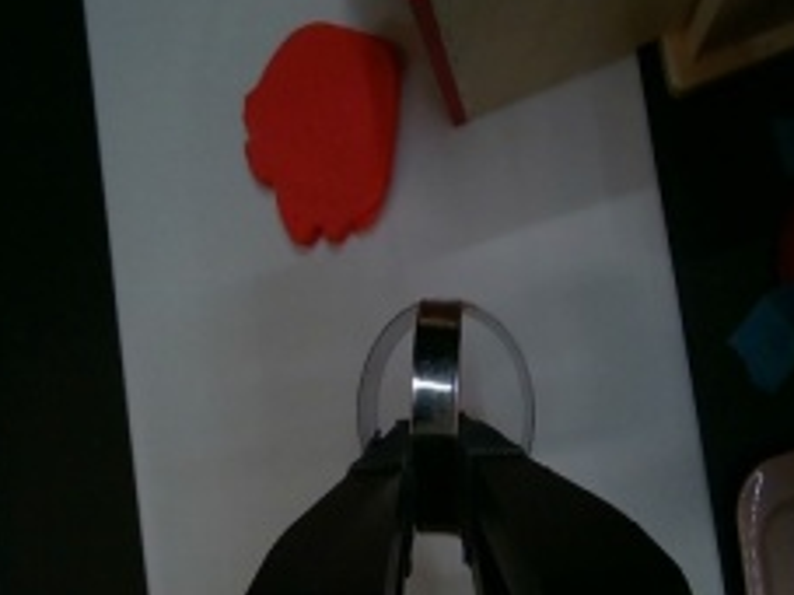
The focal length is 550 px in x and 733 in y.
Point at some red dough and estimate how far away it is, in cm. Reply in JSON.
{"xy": [323, 124], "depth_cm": 23.6}
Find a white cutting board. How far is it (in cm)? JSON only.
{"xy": [166, 456], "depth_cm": 25.2}
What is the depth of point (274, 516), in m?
0.24
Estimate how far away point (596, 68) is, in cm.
21.7
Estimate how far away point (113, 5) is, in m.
0.27
